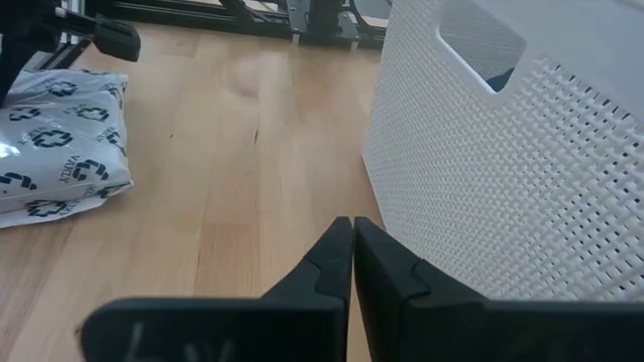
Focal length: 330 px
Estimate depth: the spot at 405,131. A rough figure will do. About 10in.
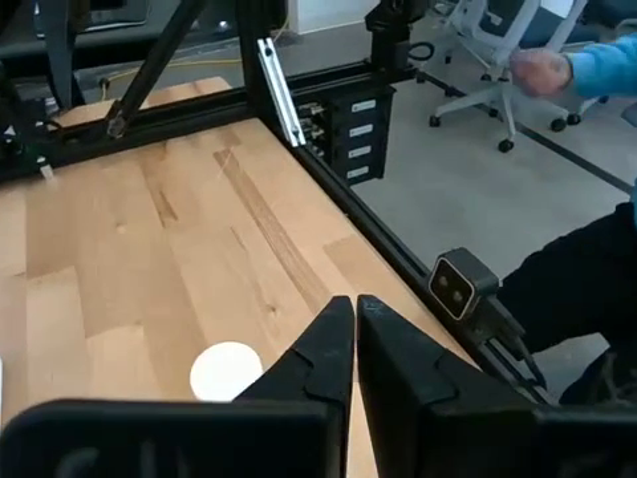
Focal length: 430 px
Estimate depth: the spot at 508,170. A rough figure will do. About 85in.
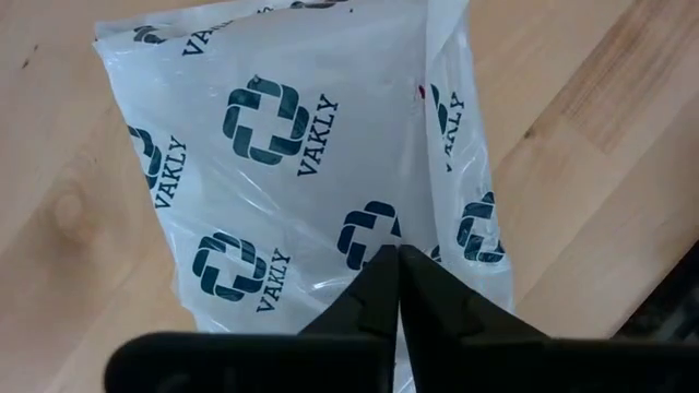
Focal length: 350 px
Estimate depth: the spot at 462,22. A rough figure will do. About 6in.
